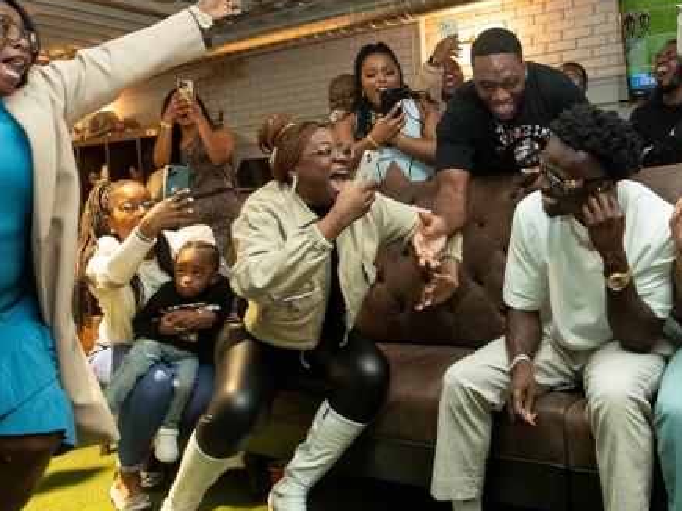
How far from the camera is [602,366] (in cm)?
199

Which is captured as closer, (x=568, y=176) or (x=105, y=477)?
(x=568, y=176)

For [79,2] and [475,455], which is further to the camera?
[79,2]

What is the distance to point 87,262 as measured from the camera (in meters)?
3.87

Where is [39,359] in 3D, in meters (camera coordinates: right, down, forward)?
(-0.80, 0.28, 2.16)

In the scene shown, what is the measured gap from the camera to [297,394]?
2884 millimetres

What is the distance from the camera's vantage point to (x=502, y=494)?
2246mm

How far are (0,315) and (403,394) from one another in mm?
1252

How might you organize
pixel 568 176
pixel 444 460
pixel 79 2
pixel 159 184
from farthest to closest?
pixel 79 2
pixel 159 184
pixel 444 460
pixel 568 176

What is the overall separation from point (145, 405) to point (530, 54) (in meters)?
5.36

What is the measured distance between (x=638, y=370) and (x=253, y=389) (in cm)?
142

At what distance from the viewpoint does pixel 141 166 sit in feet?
34.3

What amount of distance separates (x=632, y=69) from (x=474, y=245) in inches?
154

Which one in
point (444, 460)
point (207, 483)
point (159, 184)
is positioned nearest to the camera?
point (444, 460)

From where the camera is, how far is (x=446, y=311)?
3.06 m

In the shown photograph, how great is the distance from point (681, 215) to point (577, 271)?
0.43m

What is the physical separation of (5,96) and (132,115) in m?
10.2

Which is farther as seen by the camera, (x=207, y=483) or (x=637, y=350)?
(x=207, y=483)

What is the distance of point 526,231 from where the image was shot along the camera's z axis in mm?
2264

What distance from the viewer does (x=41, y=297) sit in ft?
7.09

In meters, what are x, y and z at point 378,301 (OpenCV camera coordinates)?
(0.21, 0.22, 3.34)

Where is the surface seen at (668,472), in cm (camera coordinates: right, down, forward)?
(89, 60, 173)

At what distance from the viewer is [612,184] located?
1887 mm
